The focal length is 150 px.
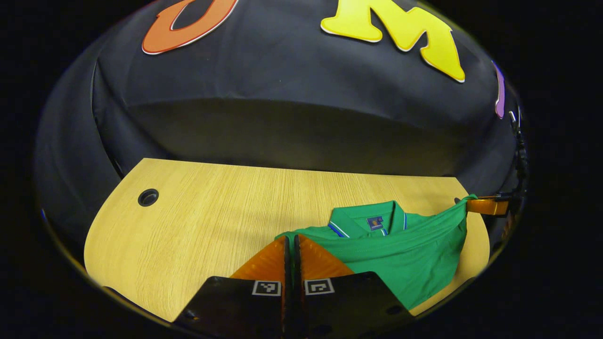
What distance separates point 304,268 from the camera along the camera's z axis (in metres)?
0.08

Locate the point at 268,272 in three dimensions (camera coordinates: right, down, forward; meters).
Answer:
(-0.020, 0.071, 0.074)

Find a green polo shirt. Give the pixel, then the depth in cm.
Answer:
[400, 263], 15.1 cm

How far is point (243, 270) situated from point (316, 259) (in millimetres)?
52

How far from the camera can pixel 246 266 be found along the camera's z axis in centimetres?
7.9

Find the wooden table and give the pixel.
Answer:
(212, 226)

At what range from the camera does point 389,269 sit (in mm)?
146

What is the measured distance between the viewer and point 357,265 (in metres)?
0.16

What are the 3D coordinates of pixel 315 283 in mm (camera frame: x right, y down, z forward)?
(8, 67, 60)

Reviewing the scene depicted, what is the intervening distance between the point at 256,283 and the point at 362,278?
0.189 feet

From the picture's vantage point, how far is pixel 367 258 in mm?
169

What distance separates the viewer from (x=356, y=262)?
16.4cm

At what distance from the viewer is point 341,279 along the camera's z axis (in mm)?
60

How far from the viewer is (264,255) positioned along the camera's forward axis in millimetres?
95
